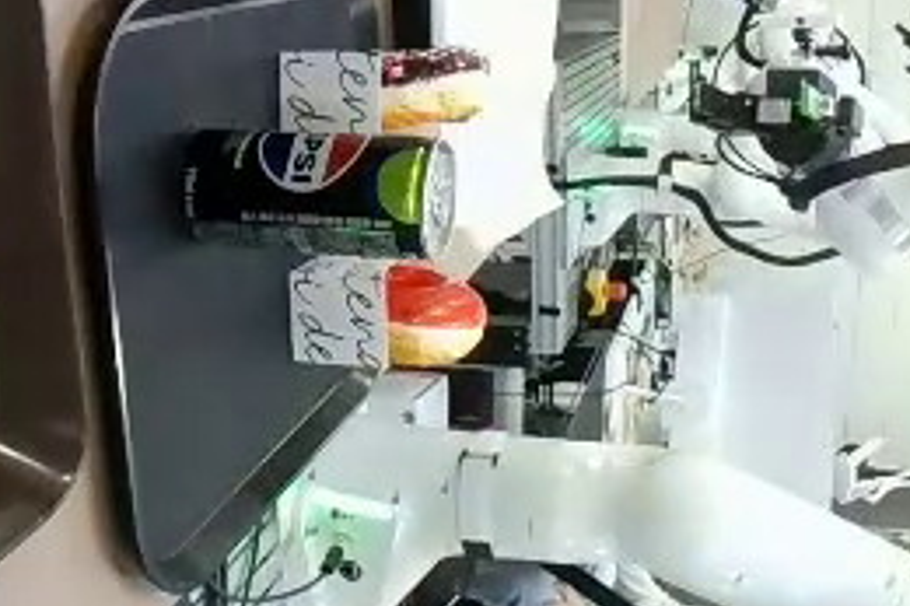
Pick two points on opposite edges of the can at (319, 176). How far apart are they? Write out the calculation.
True size ≈ 4.8 cm
Endpoints: (315, 249), (322, 134)
Apparent size = √((322 - 315)² + (249 - 134)²) = 115 px
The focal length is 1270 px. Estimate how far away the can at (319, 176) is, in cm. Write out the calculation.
Distance = focal length × true size / apparent size = 1270 × 4.8 / 115 = 53.0 cm
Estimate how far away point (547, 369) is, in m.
2.89
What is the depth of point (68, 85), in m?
0.45
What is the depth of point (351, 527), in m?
1.12
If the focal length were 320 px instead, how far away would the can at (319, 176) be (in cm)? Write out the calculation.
Distance = focal length × true size / apparent size = 320 × 4.8 / 115 = 13.4 cm
